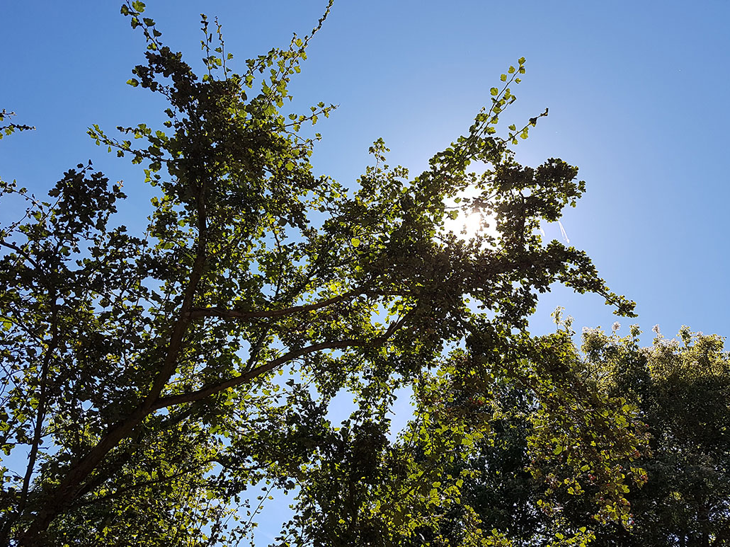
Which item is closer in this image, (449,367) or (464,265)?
(464,265)

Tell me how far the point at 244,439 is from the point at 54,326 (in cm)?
289

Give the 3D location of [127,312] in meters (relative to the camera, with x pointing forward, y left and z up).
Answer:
(6.00, 2.94, -0.48)

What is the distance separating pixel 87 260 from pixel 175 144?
176 centimetres

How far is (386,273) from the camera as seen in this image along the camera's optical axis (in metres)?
6.25

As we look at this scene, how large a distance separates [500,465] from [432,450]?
544 inches

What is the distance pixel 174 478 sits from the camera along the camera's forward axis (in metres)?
6.88

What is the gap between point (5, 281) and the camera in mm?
5134

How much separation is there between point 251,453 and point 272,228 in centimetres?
336

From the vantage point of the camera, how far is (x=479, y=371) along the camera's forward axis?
6.08 m

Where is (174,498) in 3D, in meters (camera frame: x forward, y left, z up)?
(7.69, 3.03, -3.59)

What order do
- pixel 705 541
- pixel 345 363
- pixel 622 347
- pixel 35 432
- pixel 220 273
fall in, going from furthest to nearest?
pixel 622 347 > pixel 705 541 > pixel 345 363 > pixel 220 273 > pixel 35 432

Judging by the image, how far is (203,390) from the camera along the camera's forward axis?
595 centimetres

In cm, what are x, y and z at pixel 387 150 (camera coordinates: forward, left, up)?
(775, -38, 201)

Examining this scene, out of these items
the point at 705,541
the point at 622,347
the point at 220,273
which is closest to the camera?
the point at 220,273

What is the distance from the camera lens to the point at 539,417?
6.70 m

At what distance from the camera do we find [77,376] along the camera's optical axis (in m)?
5.47

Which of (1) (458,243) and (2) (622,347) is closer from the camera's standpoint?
(1) (458,243)

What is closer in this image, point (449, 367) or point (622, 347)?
point (449, 367)

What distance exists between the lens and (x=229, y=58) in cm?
647

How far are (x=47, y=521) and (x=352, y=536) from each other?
129 inches

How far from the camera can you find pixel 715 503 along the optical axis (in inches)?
605

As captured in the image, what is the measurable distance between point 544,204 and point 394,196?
2.01 m
